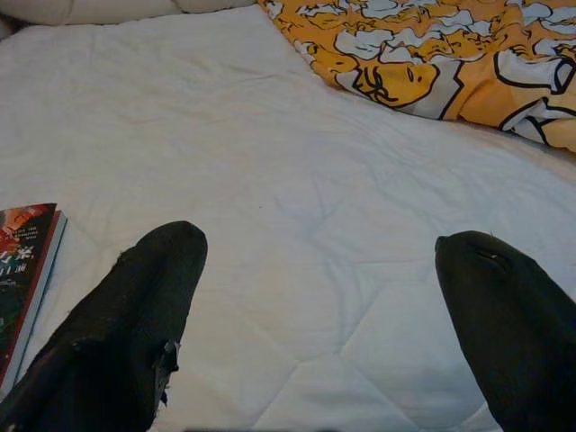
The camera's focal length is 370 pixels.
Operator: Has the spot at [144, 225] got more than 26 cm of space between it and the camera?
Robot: Yes
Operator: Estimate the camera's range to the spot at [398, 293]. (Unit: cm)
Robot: 35.0 cm
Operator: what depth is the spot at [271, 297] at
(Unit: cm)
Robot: 35.1 cm
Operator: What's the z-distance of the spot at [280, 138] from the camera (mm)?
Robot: 552 mm
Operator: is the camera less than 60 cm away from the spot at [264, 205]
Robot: Yes
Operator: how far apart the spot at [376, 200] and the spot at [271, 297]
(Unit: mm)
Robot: 179 mm
